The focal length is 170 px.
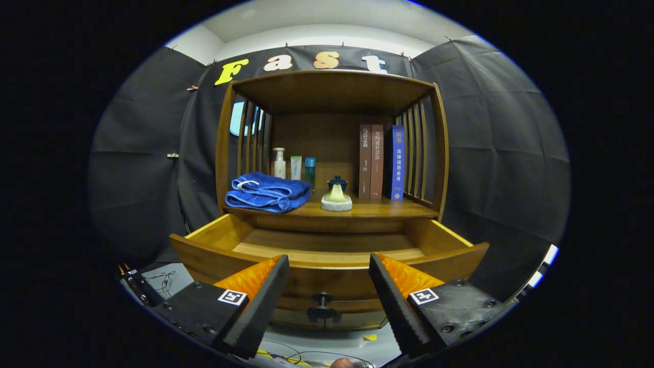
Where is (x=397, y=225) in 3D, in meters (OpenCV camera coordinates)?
(0.205, 0.123, 0.480)

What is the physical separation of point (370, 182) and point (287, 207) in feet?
0.94

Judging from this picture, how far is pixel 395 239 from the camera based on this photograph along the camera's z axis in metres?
0.43

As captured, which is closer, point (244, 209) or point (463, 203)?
point (244, 209)

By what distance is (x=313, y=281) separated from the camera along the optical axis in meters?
0.17

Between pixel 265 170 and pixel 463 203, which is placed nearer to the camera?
pixel 265 170

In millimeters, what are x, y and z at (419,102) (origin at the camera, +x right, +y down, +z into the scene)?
(272, -313, 397)

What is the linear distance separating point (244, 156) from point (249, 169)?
54mm

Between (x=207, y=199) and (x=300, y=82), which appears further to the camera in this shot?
(x=207, y=199)

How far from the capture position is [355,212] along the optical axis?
368 mm

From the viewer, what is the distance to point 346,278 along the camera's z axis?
0.17 m

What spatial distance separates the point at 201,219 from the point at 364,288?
1369mm

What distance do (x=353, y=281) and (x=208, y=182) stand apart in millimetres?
1247

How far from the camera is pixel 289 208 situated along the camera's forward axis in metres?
0.35

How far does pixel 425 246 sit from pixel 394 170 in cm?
27.2

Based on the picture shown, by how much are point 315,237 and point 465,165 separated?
837 mm

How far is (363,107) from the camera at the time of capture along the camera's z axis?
0.54m

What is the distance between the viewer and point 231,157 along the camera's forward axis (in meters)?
0.94

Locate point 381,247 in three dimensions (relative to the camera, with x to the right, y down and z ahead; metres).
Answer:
(0.130, 0.168, 0.396)

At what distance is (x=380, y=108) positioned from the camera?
0.53 meters

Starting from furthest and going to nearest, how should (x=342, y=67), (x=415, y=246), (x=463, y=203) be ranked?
(x=342, y=67)
(x=463, y=203)
(x=415, y=246)

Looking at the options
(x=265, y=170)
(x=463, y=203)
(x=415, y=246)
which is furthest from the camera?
(x=463, y=203)

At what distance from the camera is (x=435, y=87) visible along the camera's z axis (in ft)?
0.94
